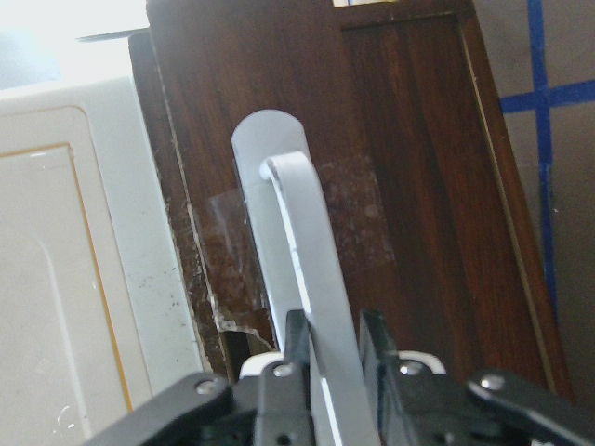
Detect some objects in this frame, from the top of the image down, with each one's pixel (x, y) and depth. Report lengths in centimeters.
blue tape: [541, 66], 23.1 cm
blue tape: [579, 93], 21.4 cm
blue tape: [522, 102], 24.9 cm
brown wooden door: [396, 104], 25.2 cm
white cabinet door: [72, 358], 21.6 cm

